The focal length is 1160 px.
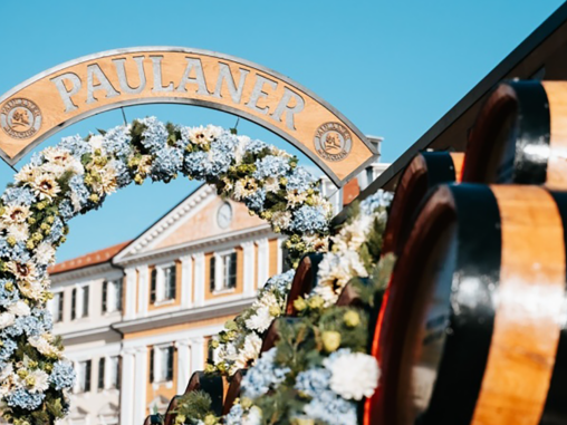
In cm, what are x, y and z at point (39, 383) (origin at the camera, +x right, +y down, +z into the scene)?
(-221, 155, 1051)

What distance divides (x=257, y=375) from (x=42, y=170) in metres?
7.24

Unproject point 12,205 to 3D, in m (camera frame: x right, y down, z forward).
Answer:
(-2.51, -0.06, 10.76)

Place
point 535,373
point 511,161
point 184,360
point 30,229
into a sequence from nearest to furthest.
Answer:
point 535,373 < point 511,161 < point 30,229 < point 184,360

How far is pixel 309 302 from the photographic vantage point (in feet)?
13.9

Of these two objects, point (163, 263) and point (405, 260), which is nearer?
point (405, 260)

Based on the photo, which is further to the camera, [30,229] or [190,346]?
[190,346]

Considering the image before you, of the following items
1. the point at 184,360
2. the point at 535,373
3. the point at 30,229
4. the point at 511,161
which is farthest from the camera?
the point at 184,360

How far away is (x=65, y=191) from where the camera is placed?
1093 cm

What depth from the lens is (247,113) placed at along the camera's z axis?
478 inches

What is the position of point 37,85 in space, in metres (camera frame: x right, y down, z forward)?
(-2.48, -1.28, 11.70)

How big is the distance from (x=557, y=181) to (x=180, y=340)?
46.1 m

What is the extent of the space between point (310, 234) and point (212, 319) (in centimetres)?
3666

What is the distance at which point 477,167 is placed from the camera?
3.95 meters

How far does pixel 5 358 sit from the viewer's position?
10572 mm

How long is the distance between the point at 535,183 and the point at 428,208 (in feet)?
1.58

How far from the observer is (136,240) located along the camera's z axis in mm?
52338

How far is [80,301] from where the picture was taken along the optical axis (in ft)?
183

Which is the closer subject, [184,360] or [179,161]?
[179,161]

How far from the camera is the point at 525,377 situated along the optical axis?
2.96 meters

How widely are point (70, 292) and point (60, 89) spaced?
45784 millimetres

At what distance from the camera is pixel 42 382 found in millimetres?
10532

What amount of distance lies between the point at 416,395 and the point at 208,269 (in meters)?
45.9
